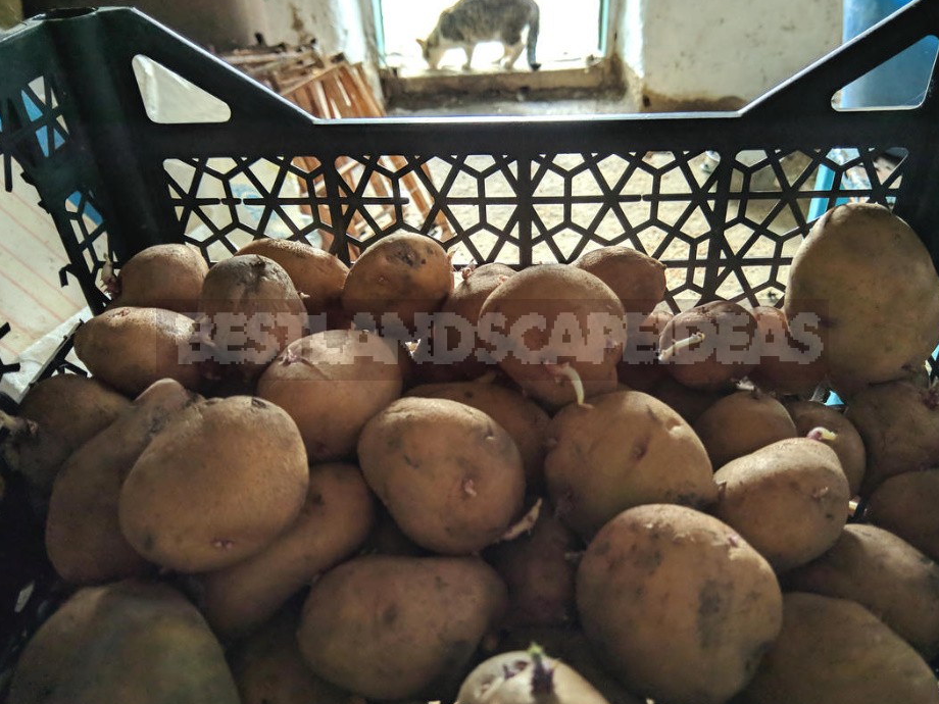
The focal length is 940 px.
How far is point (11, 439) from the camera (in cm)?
121.4
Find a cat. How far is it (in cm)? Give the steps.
Pixel: (486, 27)
Opposite edges: (415, 41), (539, 17)
Span in the image = √((539 - 415)² + (41 - 17)²) = 126 px
Physical span ≈ 42.0 cm
Depth = focal length × physical span / span in the image = 940 × 42.0 / 126 = 313.3 cm
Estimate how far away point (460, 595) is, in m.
1.137
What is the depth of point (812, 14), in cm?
283.5
